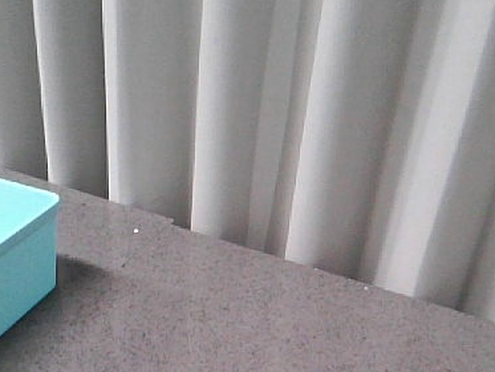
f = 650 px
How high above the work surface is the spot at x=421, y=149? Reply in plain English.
Measured up from the work surface, the spot at x=421, y=149 is at 158 mm.
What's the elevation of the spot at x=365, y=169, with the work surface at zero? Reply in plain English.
Measured up from the work surface, the spot at x=365, y=169 is at 120 mm.
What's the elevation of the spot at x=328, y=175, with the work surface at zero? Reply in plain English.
Measured up from the work surface, the spot at x=328, y=175 is at 114 mm.
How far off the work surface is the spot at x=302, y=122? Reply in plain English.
The spot at x=302, y=122 is 160 mm above the work surface.
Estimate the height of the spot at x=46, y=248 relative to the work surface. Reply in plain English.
Relative to the work surface, the height of the spot at x=46, y=248 is 58 mm.
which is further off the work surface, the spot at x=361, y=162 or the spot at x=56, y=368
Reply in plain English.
The one that's higher is the spot at x=361, y=162.
